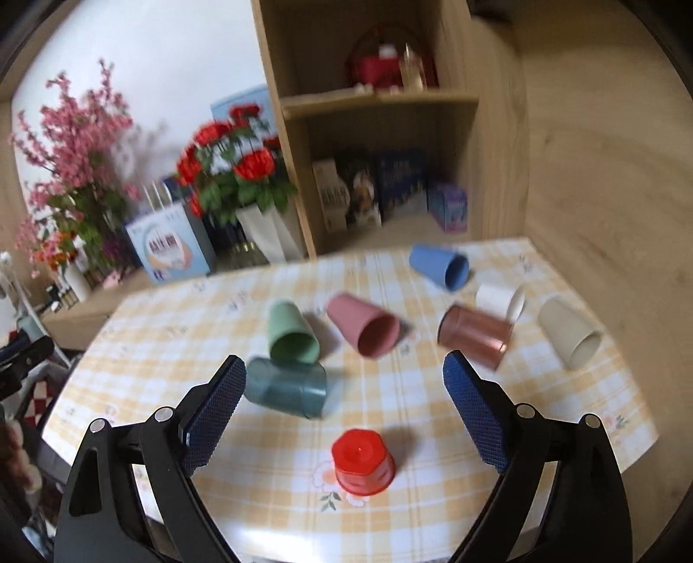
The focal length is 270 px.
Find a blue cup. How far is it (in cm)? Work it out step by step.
Pixel: (440, 264)
Endpoints: (431, 281), (447, 248)
Size in pixels = sqrt((447 - 431)**2 + (281 - 248)**2) = 37 px
Physical size ~ 6.5 cm
Depth = focal length * physical size / size in pixels = 270 * 6.5 / 37 = 47.4 cm
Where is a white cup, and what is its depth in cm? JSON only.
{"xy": [500, 301], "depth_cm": 34.3}
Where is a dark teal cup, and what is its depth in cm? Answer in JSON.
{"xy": [286, 388], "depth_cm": 28.0}
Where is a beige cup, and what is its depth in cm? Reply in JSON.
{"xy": [570, 336], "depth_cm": 25.4}
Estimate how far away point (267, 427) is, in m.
0.302
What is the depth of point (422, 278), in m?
0.506
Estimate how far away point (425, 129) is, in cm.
73.2
